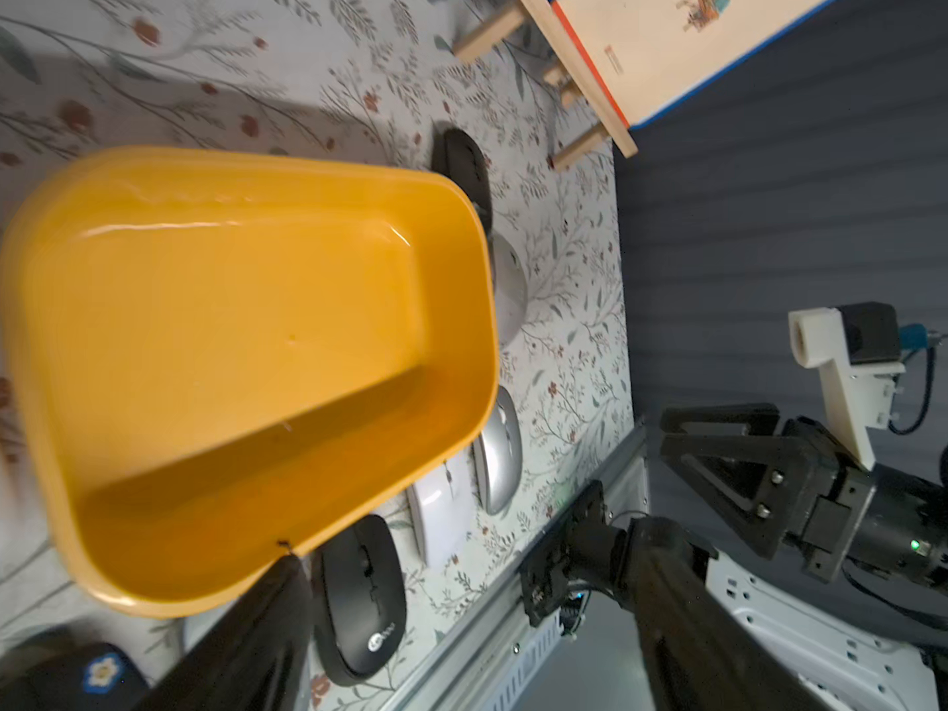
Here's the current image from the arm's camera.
With a gradient filter shading the upper part of the frame, which of the black mouse @ <357, 575> or the silver mouse @ <498, 445> receives heavier shading? Answer: the silver mouse
Would a stick that only spans the distance from the camera to the silver mouse @ <498, 445> be long enough to touch the black mouse @ <357, 575> from the camera? Answer: yes
With y measured upward from the image's bottom edge, which of the black mouse @ <357, 575> or the silver mouse @ <498, 445> comes first when sorting by y ascending? Answer: the black mouse
A helper must lay a rope straight from the camera to one object. Which requires the longest rope, the silver mouse @ <498, 445> or the black mouse @ <357, 575>? Answer: the silver mouse
